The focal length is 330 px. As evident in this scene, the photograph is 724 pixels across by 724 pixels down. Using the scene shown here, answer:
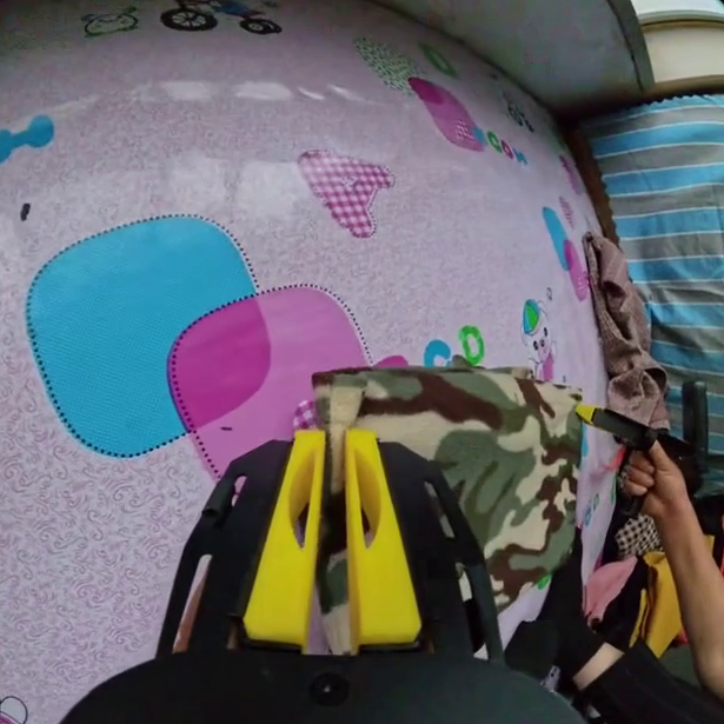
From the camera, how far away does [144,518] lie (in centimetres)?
14.3

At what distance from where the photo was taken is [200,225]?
0.624 feet

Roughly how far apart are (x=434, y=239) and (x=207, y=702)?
1.187ft

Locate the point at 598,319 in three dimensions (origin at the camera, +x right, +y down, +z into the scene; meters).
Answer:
(0.556, -0.126, 0.688)

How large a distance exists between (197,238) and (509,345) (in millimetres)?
351

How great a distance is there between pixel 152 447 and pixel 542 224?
67.0 cm

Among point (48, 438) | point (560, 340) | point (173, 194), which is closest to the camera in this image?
point (48, 438)

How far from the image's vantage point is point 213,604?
0.171 feet

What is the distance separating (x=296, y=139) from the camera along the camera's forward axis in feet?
0.808

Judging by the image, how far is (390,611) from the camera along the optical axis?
5.7cm

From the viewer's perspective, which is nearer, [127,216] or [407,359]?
[127,216]

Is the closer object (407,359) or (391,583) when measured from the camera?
(391,583)

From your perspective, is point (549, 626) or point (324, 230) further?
point (549, 626)

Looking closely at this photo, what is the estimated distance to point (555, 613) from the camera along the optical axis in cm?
40.6

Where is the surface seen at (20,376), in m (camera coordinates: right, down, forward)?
(-0.177, -0.005, 0.116)

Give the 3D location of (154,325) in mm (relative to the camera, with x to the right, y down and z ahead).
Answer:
(-115, -26, 166)

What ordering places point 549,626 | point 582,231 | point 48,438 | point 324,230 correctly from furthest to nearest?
point 582,231 > point 549,626 > point 324,230 > point 48,438

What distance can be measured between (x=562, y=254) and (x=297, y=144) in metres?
0.568

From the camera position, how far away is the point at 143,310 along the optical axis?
0.535 feet

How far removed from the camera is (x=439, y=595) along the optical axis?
0.061 m

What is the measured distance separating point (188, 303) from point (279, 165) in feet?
0.439

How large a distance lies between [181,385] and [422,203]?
286 mm

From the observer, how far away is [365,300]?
26.0 centimetres
